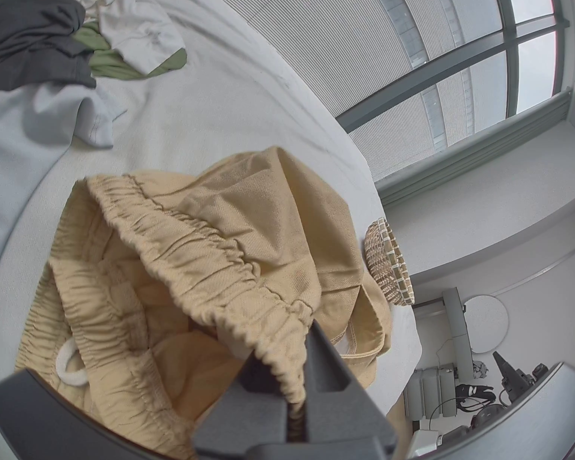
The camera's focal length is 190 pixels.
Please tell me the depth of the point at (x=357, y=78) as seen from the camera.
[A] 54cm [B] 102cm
B
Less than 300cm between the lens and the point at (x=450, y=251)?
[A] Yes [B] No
A
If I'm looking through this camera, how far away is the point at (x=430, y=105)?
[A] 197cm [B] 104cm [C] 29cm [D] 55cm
B
